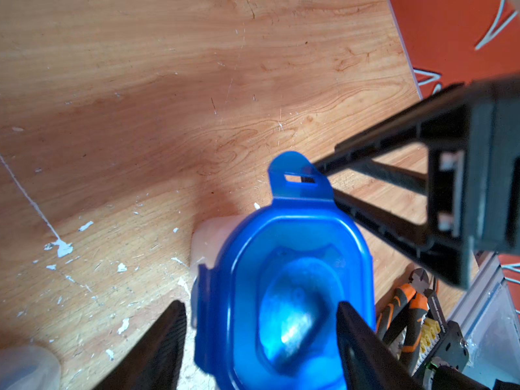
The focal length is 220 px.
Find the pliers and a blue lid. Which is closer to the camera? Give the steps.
Pliers: pixel (409, 293), depth ≈ 30.7 cm
Blue lid: pixel (251, 333), depth ≈ 8.4 cm
Compare the depths: 8.4 < 30.7
Closer to the camera: blue lid
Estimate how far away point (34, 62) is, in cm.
17.5
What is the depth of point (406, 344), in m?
0.293
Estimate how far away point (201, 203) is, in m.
0.217
